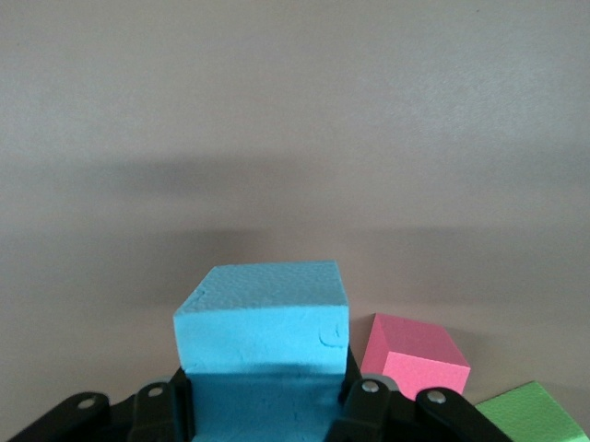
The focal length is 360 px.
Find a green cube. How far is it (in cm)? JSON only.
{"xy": [525, 412], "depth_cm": 29.3}
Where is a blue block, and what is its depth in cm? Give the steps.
Location: (261, 329)
Edge pixels: (179, 351), (347, 351)
Span in pixels = 347 - 179 = 168 px
True span ≈ 5.5 cm
Distance = focal length × true span / span in pixels = 360 × 5.5 / 168 = 11.8 cm
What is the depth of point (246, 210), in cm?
29.3
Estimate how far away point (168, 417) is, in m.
0.09
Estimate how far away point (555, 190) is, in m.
0.28
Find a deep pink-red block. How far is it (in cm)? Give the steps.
Location: (417, 354)
Edge pixels: (367, 346), (468, 374)
Span in pixels = √((468 - 367)² + (374 - 346)²) = 105 px
True span ≈ 7.9 cm
Distance = focal length × true span / span in pixels = 360 × 7.9 / 105 = 27.1 cm
